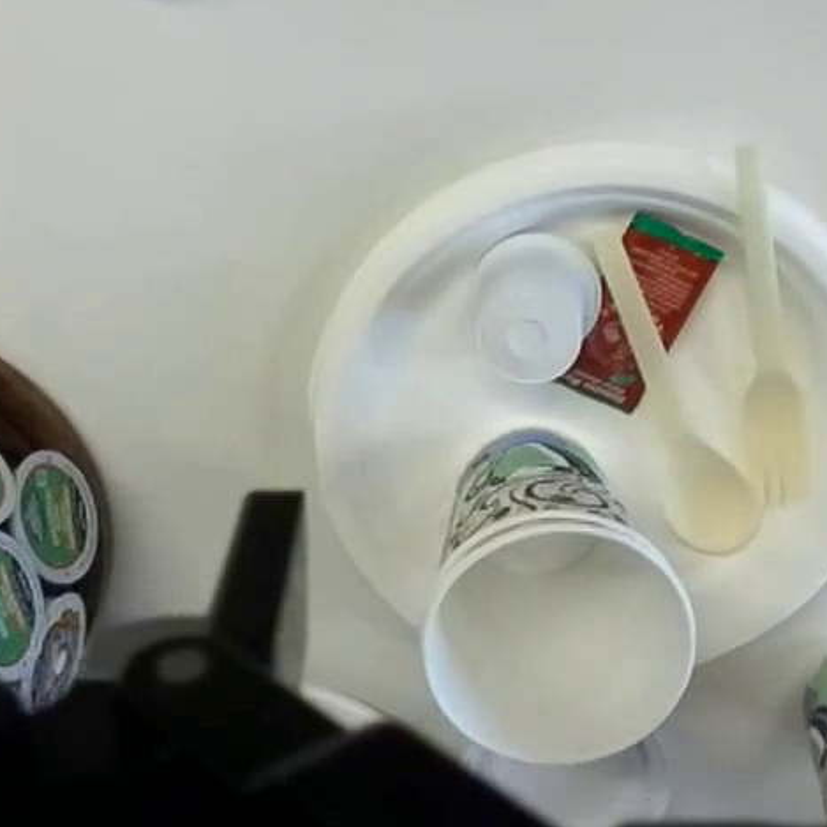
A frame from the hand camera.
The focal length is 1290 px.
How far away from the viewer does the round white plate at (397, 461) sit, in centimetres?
It's 51.8 cm away.
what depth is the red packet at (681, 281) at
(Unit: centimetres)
It's 48.2 cm away.
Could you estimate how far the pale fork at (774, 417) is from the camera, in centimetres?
Somewhere near 50.1 cm.
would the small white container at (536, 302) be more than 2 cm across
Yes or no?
Yes.
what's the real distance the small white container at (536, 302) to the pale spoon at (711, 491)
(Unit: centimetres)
Looks like 10.9 cm.
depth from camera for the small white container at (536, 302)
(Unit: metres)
0.477 m from the camera.
